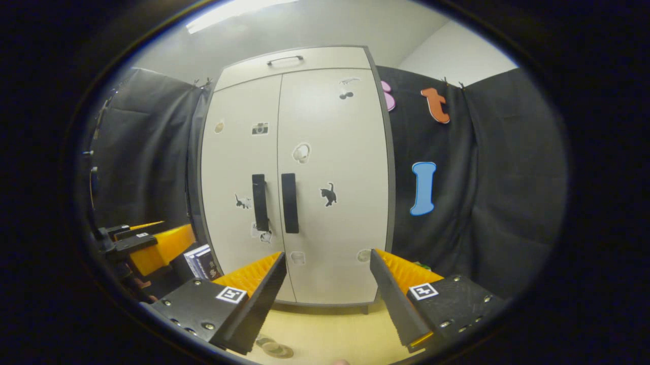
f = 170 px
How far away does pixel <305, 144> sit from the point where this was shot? 350 mm.
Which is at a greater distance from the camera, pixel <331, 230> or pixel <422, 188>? Pixel <422, 188>.
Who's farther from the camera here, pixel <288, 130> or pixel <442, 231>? Pixel <442, 231>.
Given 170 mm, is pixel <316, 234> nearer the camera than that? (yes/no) No.
